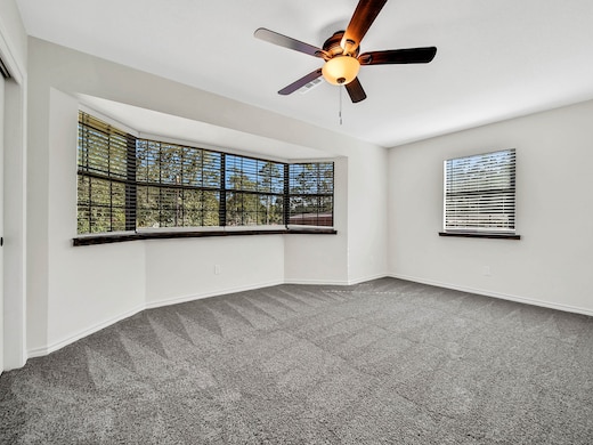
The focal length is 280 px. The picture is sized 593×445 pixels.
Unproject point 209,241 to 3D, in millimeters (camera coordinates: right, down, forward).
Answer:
(-1197, 263, 3865)

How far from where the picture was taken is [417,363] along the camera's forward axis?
2.14 meters

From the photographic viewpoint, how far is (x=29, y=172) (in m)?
2.19

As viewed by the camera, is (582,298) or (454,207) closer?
(582,298)

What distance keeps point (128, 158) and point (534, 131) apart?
5028 mm

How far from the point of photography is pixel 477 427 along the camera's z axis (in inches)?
58.4

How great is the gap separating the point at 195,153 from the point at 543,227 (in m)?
4.62

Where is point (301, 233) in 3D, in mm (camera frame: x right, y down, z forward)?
(83, 181, 4569)

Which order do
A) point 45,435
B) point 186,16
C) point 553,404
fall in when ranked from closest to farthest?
point 45,435
point 553,404
point 186,16

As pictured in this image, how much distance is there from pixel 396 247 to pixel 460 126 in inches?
87.6

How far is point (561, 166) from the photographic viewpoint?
3.44 m

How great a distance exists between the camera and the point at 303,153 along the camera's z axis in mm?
4423

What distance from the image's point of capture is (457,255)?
14.4 ft

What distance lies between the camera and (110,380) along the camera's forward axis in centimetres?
189

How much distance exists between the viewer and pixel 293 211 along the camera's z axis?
4.85 m

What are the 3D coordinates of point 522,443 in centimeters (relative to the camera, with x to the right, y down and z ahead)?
(112, 109, 138)

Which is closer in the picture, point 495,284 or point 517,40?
point 517,40

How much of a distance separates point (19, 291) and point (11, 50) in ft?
5.33

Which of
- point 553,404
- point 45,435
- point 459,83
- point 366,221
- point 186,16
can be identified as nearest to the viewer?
point 45,435

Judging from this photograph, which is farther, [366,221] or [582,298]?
[366,221]

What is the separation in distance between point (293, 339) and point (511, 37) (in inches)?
119

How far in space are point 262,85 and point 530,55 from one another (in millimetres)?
2413

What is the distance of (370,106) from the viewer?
3461mm
